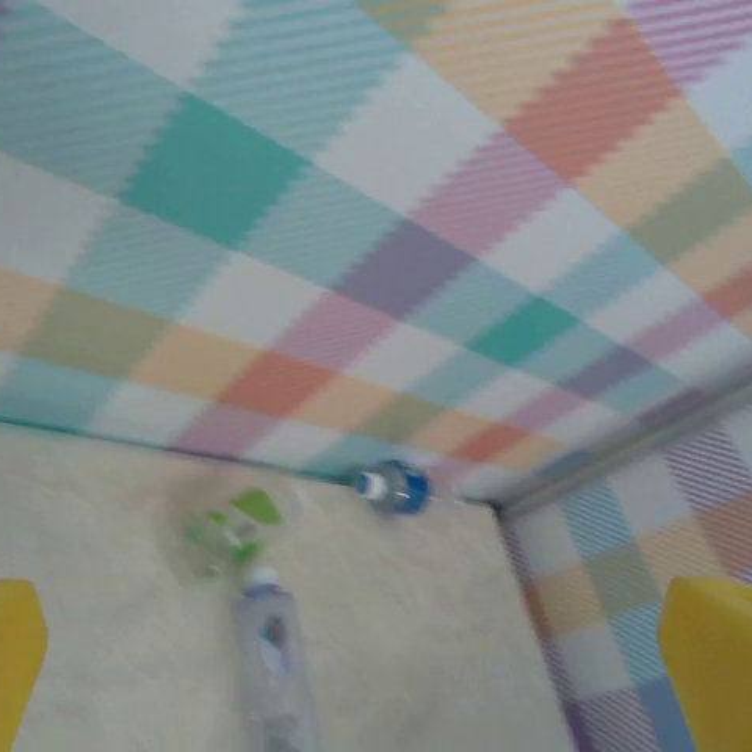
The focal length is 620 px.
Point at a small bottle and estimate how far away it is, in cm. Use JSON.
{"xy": [282, 721], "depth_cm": 49.7}
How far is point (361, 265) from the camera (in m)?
0.475
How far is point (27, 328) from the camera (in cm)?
45.3
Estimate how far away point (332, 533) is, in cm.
71.1
